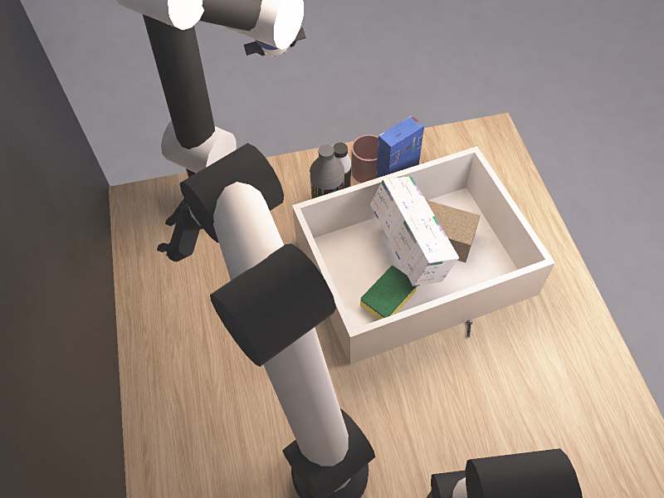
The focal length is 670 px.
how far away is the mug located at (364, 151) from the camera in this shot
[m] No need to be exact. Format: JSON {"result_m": 1.5}
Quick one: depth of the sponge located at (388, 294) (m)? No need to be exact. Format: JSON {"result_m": 1.3}
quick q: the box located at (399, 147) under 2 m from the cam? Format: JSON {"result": true}
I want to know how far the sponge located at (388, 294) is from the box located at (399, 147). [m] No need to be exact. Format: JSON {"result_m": 0.3}
